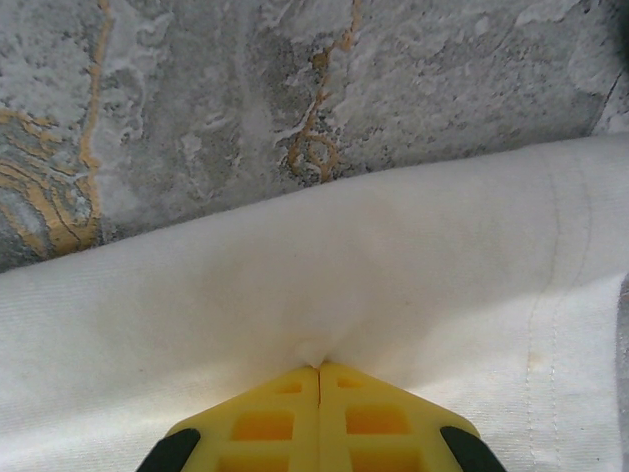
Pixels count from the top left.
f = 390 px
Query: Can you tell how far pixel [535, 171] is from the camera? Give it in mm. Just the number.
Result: 75
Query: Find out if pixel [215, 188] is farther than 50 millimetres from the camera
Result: yes
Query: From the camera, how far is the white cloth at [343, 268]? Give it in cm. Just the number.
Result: 7.7
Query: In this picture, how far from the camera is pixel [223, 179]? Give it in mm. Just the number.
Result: 74
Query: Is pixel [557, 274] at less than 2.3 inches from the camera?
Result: no
